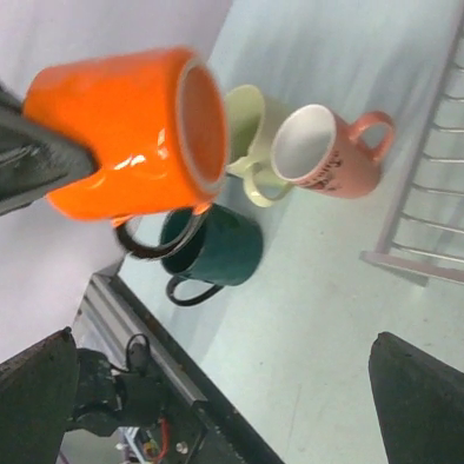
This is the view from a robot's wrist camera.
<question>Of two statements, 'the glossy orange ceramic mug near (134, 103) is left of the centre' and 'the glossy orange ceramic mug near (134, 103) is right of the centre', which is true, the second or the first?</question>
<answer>the first</answer>
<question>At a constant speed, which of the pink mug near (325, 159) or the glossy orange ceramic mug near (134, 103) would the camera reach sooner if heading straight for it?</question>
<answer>the glossy orange ceramic mug</answer>
